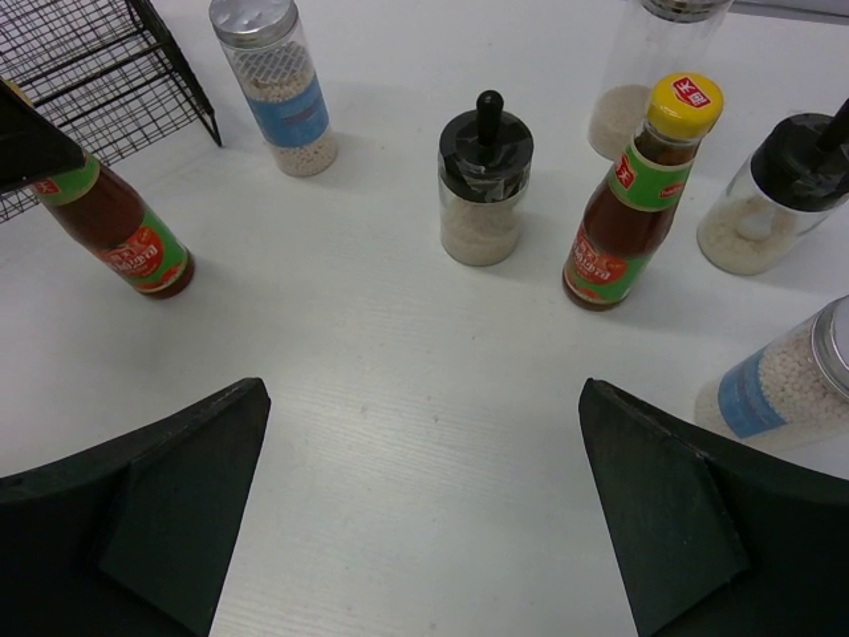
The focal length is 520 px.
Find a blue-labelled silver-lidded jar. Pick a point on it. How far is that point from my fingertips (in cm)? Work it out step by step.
Where the fingertips would meet: at (420, 389), depth ≈ 14.9 cm
Blue-labelled silver-lidded jar: at (260, 33), depth ≈ 33.9 cm
Ahead = object depth - fingertip depth = 33.9 - 14.9 = 19.0 cm
Right of the fingertips ≈ -10.4 cm
Down from the fingertips ≈ -20.6 cm
Total distance = sqrt(ahead^2 + right^2 + down^2) = sqrt(19.0^2 + (-10.4)^2 + (-20.6)^2) = 29.9 cm
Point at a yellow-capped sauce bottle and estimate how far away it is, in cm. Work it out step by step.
Location: (629, 212)
Opposite edges: (607, 173), (676, 208)
Apparent size = sqrt((676 - 607)^2 + (208 - 173)^2) = 77 px
Actual size ≈ 4.2 cm
Depth = focal length * actual size / apparent size = 520 * 4.2 / 77 = 28.4 cm
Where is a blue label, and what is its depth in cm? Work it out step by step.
Location: (293, 122)
Opposite edges: (260, 127), (324, 105)
Apparent size = sqrt((324 - 260)^2 + (127 - 105)^2) = 68 px
Actual size ≈ 5.4 cm
Depth = focal length * actual size / apparent size = 520 * 5.4 / 68 = 41.3 cm
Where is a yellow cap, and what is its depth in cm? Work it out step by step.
Location: (685, 106)
Opposite edges: (685, 73), (685, 138)
Apparent size = 138 - 73 = 65 px
Actual size ≈ 3.1 cm
Depth = focal length * actual size / apparent size = 520 * 3.1 / 65 = 24.8 cm
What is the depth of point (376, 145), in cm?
47.9
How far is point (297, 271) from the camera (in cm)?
43.1
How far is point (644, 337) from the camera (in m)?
0.390
